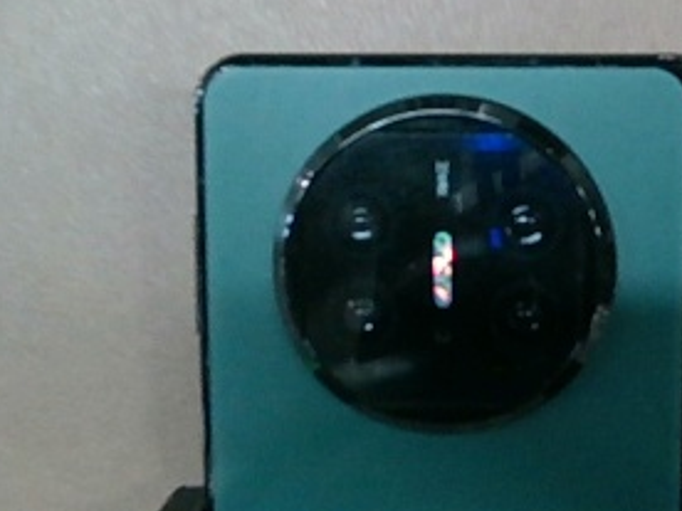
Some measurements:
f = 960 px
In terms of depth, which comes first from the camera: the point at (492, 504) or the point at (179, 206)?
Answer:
point at (492, 504)
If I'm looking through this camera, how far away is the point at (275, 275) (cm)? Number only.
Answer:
13.4
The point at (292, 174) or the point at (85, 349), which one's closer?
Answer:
point at (292, 174)
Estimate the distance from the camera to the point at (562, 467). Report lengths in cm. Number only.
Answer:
13.3
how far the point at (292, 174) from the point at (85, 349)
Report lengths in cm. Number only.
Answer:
5.5
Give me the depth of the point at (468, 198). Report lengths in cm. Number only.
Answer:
12.6
